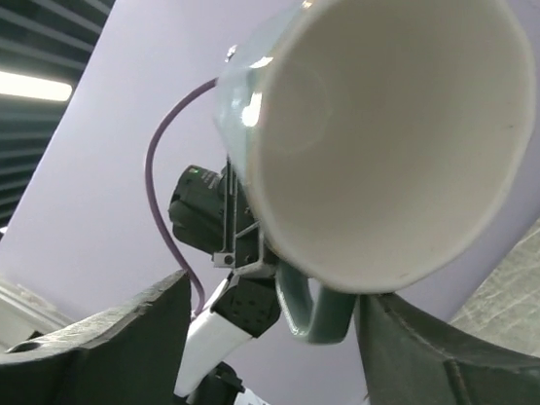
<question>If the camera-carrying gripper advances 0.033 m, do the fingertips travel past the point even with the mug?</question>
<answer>no</answer>
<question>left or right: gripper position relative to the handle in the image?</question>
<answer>left</answer>
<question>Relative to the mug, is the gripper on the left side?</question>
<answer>yes</answer>
